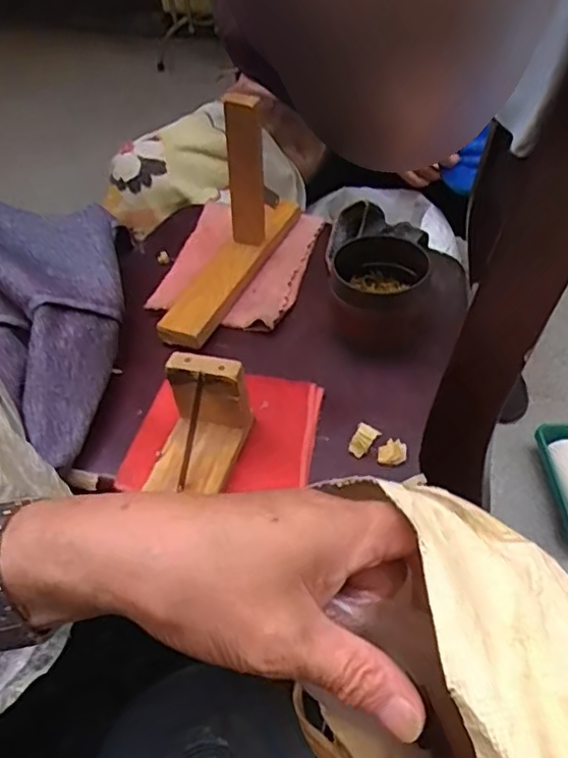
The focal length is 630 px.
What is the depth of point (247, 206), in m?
0.607
